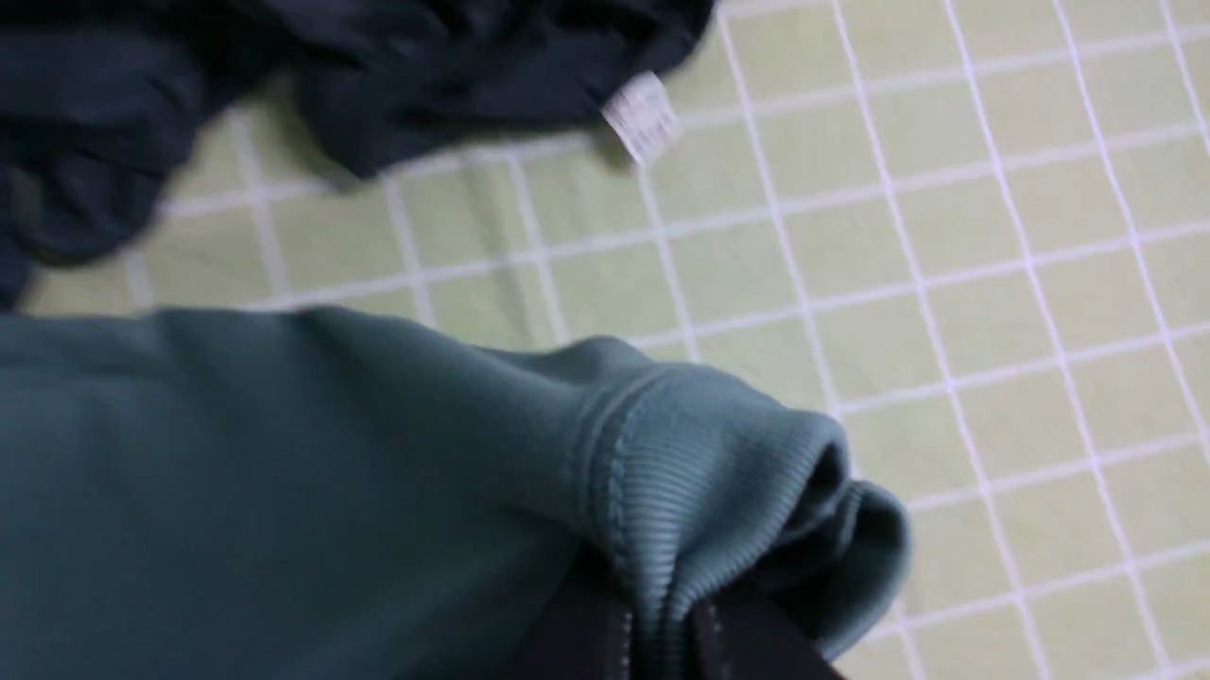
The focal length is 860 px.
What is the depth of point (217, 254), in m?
0.295
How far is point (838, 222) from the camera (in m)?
0.324
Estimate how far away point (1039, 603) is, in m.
0.316
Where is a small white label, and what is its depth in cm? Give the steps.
Position in the image: (642, 117)
Edges: (623, 87), (667, 151)
Span in pixels = √((667 - 623)² + (151 - 87)²) = 78 px
Physical span ≈ 2.8 cm
Depth = focal length · physical span / span in pixels = 860 · 2.8 / 78 = 30.9 cm
